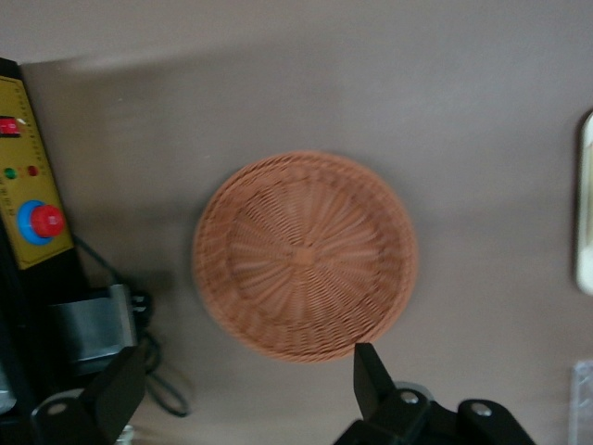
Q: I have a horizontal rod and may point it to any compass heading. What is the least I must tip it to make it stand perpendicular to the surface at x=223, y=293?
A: 31 degrees
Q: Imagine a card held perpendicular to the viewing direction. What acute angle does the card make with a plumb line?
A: 76 degrees
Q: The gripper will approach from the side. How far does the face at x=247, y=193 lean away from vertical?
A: 38 degrees
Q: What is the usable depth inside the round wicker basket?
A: 4.3 cm
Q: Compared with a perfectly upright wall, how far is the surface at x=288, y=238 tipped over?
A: 90 degrees
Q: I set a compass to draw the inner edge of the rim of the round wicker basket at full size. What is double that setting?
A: 27.7 cm
